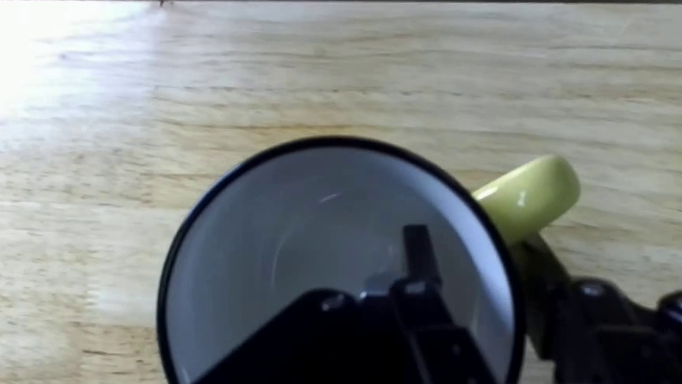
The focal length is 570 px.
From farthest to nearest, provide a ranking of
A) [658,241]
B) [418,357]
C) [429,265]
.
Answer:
[658,241], [429,265], [418,357]

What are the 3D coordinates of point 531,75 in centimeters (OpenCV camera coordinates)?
(7.5, -4.6, 22.3)

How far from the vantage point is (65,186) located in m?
0.25

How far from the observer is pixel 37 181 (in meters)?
0.26

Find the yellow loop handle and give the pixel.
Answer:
[530,196]

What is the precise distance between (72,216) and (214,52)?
9.4 cm

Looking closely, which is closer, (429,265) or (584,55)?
(429,265)

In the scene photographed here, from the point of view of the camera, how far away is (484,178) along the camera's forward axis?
22.5cm

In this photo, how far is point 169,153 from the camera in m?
0.25

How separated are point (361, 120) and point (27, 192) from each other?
0.488 feet

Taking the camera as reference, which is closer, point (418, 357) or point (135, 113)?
point (418, 357)

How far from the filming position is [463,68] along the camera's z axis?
0.23m

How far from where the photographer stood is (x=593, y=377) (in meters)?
0.10

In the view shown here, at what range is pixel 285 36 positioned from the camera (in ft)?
0.78

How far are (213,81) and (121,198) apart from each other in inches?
2.51

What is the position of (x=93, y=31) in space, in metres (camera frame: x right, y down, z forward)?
(-0.106, -0.069, 0.252)

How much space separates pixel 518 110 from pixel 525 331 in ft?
0.34

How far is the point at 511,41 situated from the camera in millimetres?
224
